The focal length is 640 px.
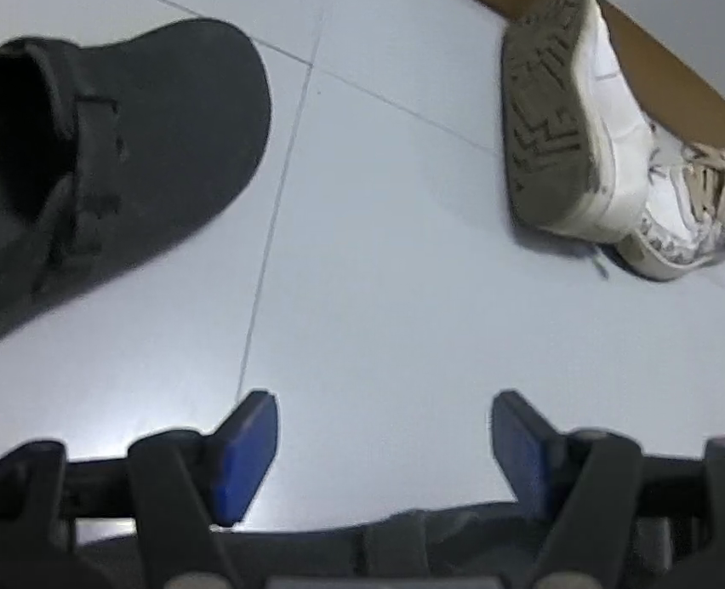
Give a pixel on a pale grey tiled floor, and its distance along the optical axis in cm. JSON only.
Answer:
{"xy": [407, 184], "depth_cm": 45.2}

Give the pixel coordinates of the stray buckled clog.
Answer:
(41,201)

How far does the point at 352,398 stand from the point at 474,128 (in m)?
0.276

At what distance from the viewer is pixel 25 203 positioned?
0.269 m

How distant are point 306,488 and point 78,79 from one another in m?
0.230

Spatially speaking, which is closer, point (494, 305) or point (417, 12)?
point (494, 305)

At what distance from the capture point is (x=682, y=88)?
0.666 m

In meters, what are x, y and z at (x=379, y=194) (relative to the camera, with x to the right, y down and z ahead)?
(0.012, -0.069, 0.434)

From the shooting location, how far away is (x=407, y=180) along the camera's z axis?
1.489ft

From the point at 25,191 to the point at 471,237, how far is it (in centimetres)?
31.1

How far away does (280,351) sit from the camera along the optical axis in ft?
1.147

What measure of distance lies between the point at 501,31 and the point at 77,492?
0.641 meters

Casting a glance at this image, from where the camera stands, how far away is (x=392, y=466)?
357 mm

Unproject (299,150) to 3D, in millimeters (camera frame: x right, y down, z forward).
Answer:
(-42, -96, 414)

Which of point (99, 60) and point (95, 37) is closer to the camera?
point (99, 60)

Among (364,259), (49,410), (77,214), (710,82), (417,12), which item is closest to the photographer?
(77,214)

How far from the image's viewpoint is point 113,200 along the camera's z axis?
0.841 ft

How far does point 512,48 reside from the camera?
1.887ft

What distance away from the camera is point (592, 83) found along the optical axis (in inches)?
19.35
